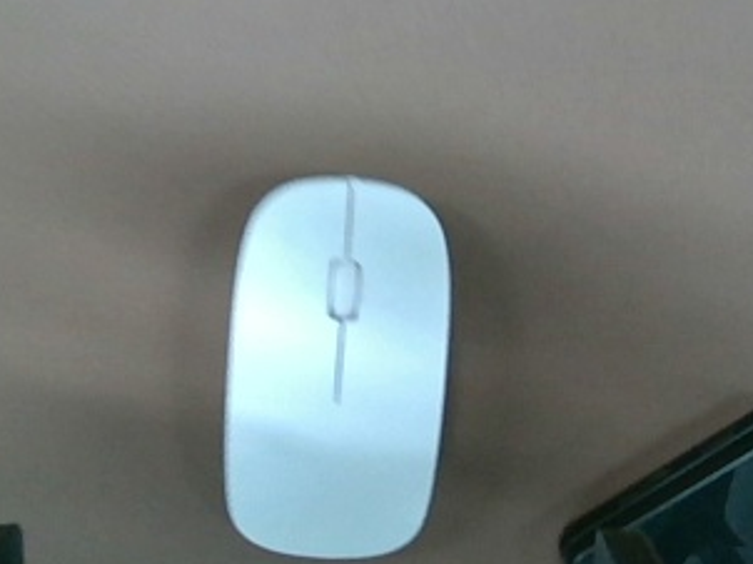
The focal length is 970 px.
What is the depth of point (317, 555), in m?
0.280
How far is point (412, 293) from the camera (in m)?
0.260
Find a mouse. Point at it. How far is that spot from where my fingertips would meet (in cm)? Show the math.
Where the fingertips would meet: pixel (311, 551), depth: about 16.4 cm
Mouse: pixel (345, 268), depth: about 25.7 cm
Ahead = object depth - fingertip depth = 25.7 - 16.4 = 9.3 cm
Right of the fingertips: about 0.3 cm
Down from the fingertips: about -4.0 cm
Total distance = sqrt(ahead^2 + right^2 + down^2) = sqrt(9.3^2 + 0.3^2 + (-4.0)^2) = 10.1 cm
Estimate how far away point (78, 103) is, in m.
0.262
